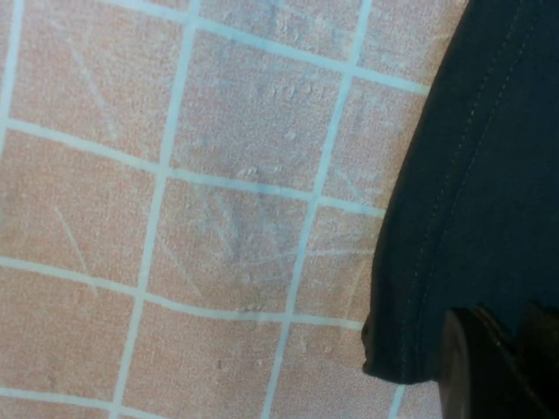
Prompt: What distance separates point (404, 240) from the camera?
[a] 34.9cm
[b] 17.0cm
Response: [b]

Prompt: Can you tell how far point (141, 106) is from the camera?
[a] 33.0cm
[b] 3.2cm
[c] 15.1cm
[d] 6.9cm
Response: [c]

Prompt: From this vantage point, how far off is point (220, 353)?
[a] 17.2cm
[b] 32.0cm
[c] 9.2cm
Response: [a]

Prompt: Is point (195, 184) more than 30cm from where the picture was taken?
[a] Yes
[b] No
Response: [b]

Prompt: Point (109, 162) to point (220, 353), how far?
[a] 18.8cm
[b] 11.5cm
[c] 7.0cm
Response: [c]

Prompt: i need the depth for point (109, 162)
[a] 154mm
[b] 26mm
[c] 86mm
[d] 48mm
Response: [a]

